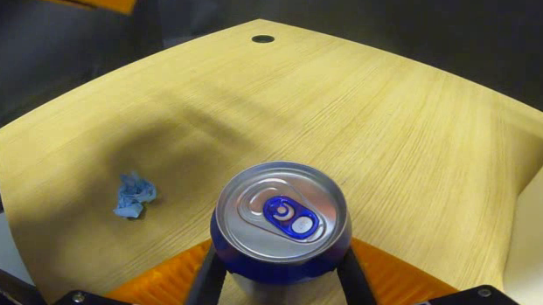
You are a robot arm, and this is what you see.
[INFO] lens-to-crumpled blue paper at x=134, y=195 distance: 22.2 cm
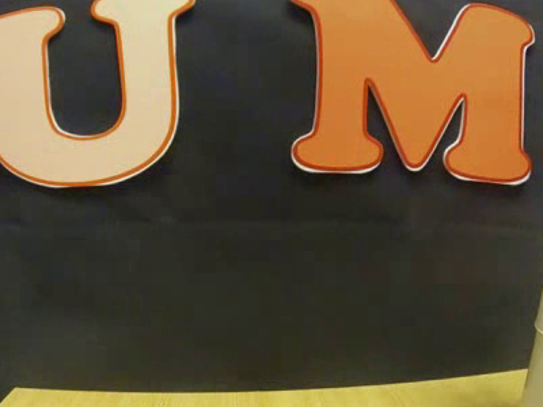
[INFO] lens-to-surface at x=361, y=29 distance: 51.4 cm
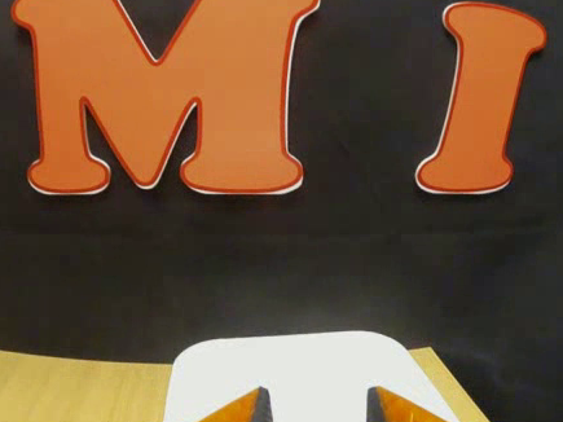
[INFO] lens-to-surface at x=127, y=282 distance: 55.0 cm
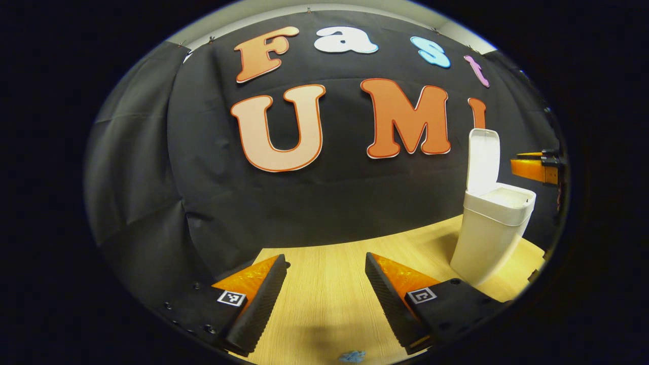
[INFO] lens-to-surface at x=299, y=166 distance: 50.8 cm
